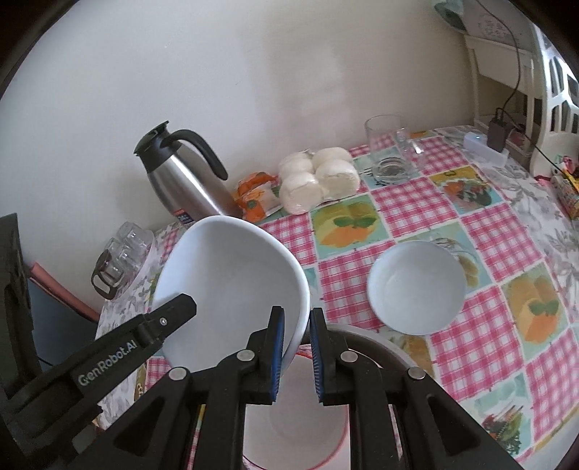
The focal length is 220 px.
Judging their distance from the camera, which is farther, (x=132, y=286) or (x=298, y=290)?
(x=132, y=286)

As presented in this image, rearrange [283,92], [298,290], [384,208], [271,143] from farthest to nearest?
[271,143] > [283,92] > [384,208] > [298,290]

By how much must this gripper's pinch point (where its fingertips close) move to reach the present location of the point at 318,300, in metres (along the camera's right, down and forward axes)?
(0.035, 0.028, 0.177)

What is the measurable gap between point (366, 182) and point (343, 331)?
316 mm

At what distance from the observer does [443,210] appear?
0.985 ft

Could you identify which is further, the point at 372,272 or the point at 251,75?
the point at 251,75

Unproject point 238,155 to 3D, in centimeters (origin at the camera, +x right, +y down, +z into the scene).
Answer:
(-14.3, -25.9, 52.7)

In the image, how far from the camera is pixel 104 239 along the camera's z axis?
665 mm

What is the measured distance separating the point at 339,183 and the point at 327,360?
34.0 centimetres

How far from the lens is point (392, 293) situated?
0.243 meters

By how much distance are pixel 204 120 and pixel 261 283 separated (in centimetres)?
49.2

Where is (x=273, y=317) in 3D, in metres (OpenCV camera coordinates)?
(-0.010, 0.031, 0.107)

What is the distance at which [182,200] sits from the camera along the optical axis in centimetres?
38.1

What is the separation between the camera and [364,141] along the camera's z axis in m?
0.517

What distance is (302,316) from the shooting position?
0.343 ft

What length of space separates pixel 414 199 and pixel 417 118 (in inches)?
12.89

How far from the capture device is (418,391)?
2.21 inches

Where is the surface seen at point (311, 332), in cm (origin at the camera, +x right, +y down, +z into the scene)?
(0.9, 3.7, 10.2)

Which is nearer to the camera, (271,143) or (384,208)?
(384,208)

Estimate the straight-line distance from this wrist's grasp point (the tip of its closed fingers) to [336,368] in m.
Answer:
0.054

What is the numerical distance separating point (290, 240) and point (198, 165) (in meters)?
0.232

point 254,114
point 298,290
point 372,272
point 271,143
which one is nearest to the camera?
point 298,290

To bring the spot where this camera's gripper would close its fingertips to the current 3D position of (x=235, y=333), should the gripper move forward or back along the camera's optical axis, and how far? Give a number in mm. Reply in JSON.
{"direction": "forward", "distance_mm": 23}

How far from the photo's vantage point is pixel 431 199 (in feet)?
1.054

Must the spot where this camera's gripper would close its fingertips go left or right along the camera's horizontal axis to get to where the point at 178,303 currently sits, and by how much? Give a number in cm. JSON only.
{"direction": "left", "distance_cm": 8.0}

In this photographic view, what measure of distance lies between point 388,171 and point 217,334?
388mm

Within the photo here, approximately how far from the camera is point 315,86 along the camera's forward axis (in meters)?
0.407
